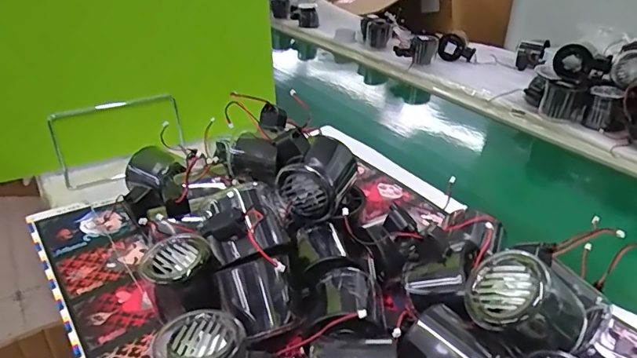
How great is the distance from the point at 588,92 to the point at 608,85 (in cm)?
4.7

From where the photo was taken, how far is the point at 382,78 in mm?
1124

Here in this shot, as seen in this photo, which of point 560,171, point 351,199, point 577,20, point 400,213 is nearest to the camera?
point 400,213

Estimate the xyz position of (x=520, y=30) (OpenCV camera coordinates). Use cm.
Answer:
(44.9, -33.0, 105.4)

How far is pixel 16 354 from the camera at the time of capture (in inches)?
25.17

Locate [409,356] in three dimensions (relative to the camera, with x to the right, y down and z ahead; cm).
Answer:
(6.0, 11.7, 31.3)

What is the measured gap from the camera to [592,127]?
719 millimetres

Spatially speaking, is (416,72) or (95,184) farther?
(416,72)

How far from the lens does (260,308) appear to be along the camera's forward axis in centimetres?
34.4

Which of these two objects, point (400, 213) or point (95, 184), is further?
point (95, 184)

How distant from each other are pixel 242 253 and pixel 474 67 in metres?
0.819

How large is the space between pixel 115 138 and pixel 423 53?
605 mm

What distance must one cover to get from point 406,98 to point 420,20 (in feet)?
1.269

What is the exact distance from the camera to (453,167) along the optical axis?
1320 millimetres

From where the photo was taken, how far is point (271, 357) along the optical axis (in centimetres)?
31.4

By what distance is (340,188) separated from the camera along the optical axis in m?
0.399

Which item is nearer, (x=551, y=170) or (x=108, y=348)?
(x=108, y=348)

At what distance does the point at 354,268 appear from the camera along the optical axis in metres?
0.375

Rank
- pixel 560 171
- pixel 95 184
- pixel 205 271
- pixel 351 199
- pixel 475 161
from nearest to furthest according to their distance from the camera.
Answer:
pixel 205 271, pixel 351 199, pixel 95 184, pixel 560 171, pixel 475 161

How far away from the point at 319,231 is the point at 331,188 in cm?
4.3

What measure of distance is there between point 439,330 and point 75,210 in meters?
0.397

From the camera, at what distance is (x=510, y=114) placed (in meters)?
0.772

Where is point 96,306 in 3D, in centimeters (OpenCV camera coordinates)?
(-18.5, 10.6, 39.5)
